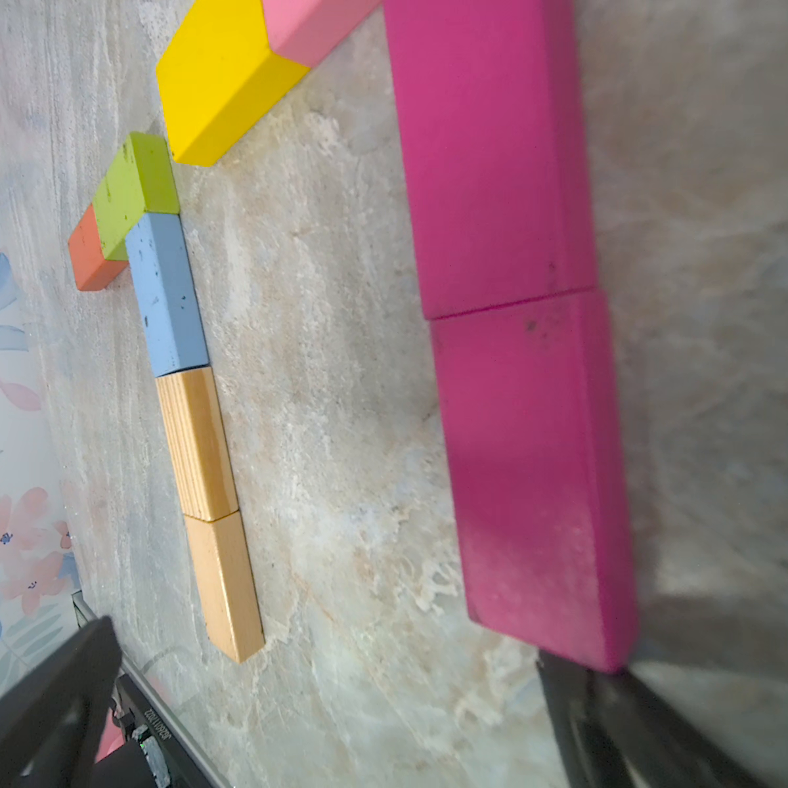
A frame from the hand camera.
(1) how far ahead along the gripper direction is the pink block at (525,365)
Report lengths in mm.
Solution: About 7 millimeters
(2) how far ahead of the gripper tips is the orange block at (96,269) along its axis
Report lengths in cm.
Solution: About 18.0 centimeters
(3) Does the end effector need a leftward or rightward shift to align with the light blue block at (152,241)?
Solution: Left
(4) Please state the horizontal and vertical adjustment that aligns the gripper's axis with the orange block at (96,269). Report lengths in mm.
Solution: Left 134 millimeters and up 37 millimeters
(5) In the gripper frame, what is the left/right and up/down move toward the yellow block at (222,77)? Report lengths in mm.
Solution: Left 34 millimeters and up 107 millimeters
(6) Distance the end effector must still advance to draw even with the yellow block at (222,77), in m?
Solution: About 0.088 meters
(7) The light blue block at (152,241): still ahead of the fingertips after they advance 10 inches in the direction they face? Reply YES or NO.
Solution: NO
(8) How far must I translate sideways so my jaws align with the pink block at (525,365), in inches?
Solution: Right 1.2 inches
